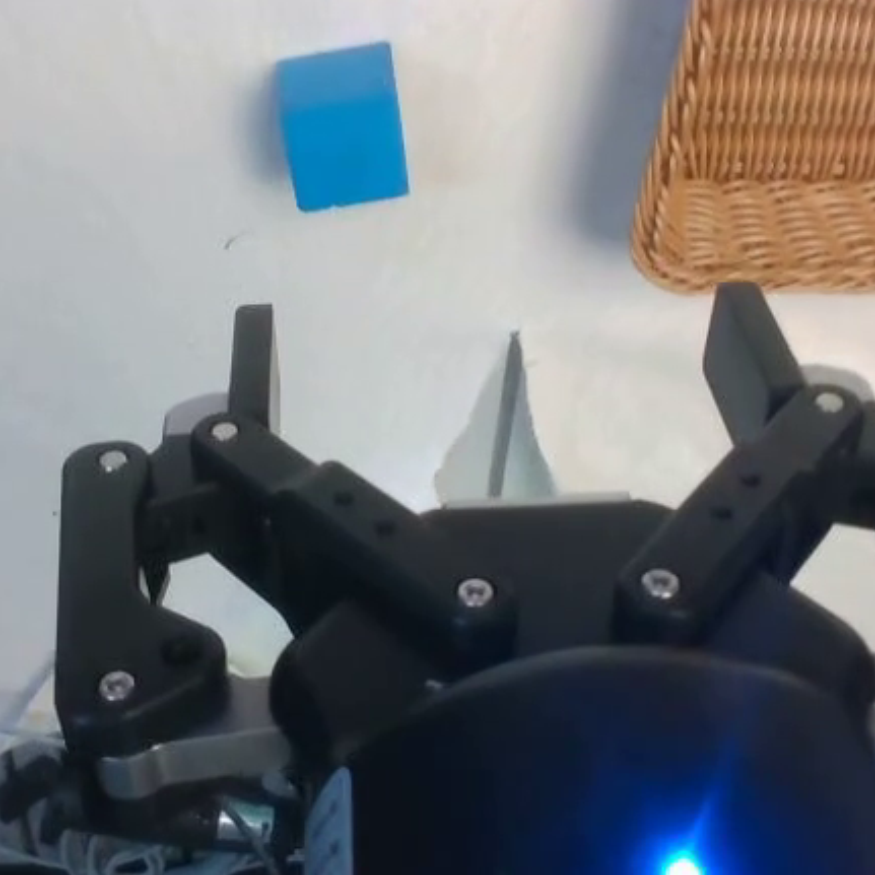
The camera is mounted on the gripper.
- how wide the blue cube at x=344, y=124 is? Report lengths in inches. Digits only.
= 2.0
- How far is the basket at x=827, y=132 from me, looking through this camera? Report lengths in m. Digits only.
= 0.567
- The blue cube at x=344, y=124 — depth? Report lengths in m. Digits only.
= 0.516
